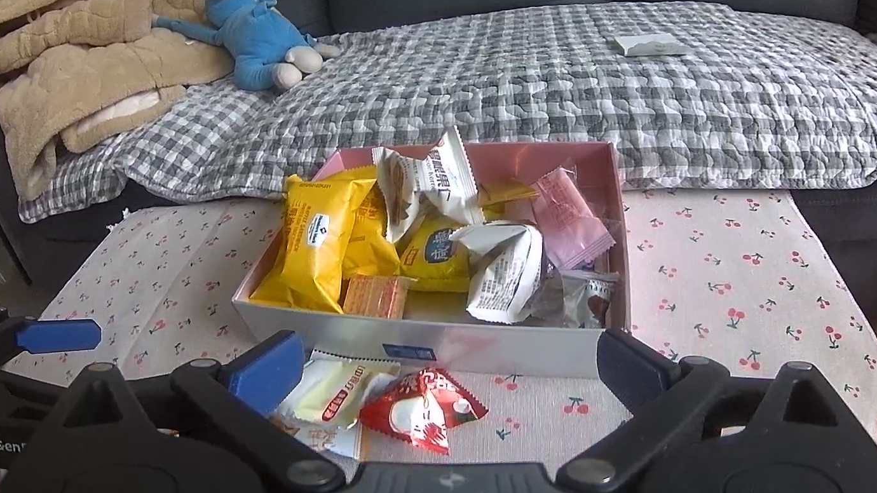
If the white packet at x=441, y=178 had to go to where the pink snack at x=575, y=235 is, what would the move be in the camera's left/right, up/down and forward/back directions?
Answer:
Right: 83 millimetres, down: 39 millimetres and back: 41 millimetres
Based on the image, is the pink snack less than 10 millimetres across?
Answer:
No
